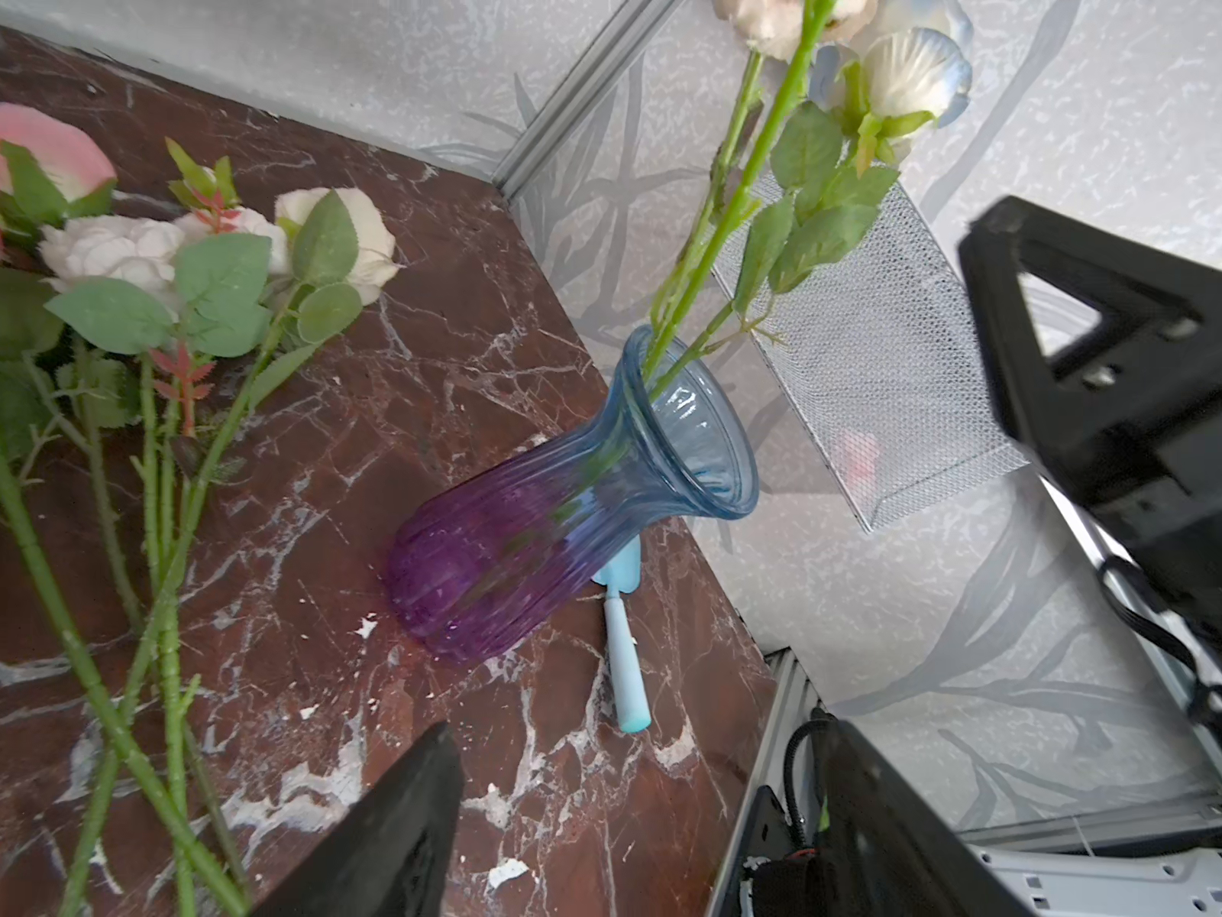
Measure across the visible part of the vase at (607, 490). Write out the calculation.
Actual size ≈ 22.7 cm
Opposite edges: (422, 643), (724, 395)
Size in the image = √((724 − 422)² + (643 − 395)²) = 391 px
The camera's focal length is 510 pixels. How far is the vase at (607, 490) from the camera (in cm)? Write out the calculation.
Depth = focal length × actual size / size in the image = 510 × 22.7 / 391 = 29.6 cm
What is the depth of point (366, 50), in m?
0.482
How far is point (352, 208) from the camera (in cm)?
34.0
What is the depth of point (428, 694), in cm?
31.6
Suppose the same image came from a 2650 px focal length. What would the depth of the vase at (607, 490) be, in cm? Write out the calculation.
Depth = focal length × actual size / size in the image = 2650 × 22.7 / 391 = 153.8 cm
